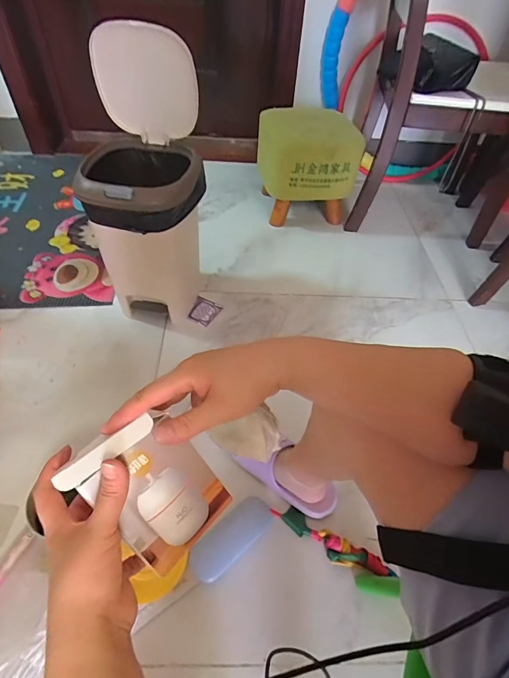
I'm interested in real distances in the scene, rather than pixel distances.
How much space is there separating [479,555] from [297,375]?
195mm

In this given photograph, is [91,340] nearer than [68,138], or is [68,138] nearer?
[91,340]

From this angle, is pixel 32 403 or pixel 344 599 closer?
pixel 344 599

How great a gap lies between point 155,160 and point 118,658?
91.3cm

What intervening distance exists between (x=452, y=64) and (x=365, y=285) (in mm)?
586

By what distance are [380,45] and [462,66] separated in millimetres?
373

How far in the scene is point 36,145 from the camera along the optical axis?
1589 mm

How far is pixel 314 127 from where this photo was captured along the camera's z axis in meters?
1.162

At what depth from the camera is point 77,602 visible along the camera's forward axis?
223 mm

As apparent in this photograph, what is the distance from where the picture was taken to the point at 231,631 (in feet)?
1.893

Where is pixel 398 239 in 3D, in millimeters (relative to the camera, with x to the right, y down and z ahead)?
(477, -330, 1256)

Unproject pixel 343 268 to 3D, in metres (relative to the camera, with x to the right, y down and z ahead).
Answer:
(0.282, -0.222, 1.194)

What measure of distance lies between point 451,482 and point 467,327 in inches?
33.33

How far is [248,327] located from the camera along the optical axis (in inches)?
39.30

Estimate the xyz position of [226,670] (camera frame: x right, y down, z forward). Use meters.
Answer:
(-0.041, 0.483, 0.550)

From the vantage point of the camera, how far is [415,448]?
1.007 ft

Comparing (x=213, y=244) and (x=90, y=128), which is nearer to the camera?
(x=213, y=244)

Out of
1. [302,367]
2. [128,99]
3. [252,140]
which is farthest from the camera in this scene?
[252,140]

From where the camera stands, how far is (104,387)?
2.846ft

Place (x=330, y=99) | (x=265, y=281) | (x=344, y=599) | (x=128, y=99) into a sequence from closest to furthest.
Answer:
(x=344, y=599) → (x=128, y=99) → (x=265, y=281) → (x=330, y=99)

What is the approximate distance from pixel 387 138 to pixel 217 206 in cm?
59.3

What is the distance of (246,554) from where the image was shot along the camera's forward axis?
64.0cm

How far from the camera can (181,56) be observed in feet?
2.327
